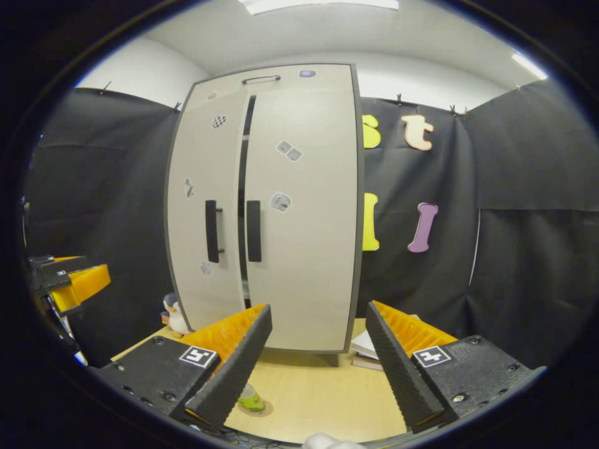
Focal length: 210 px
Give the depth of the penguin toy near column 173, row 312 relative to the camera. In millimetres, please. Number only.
609
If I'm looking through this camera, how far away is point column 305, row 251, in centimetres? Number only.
43.3
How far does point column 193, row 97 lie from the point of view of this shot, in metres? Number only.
0.433
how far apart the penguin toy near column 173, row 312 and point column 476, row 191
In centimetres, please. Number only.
165.6
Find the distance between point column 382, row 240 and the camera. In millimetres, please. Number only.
959
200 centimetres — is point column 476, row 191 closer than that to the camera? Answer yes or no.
yes
